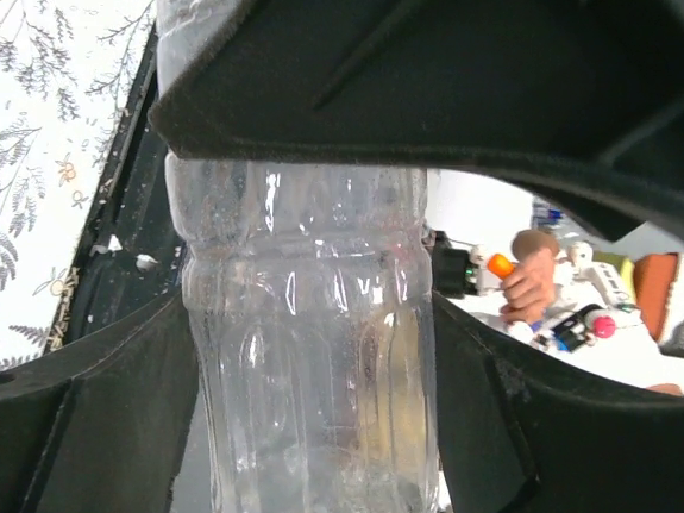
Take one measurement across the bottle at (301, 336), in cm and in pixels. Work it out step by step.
Actual span ≈ 6.0 cm
Endpoints: (196, 342), (432, 330)
Span in pixels = sqrt((432 - 196)^2 + (342 - 330)^2) = 236 px
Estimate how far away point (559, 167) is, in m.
0.073
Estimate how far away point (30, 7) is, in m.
0.231
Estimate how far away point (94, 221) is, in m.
0.278
